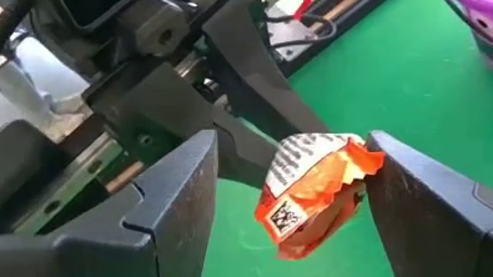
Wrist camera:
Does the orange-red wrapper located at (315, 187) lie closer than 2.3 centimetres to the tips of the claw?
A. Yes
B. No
A
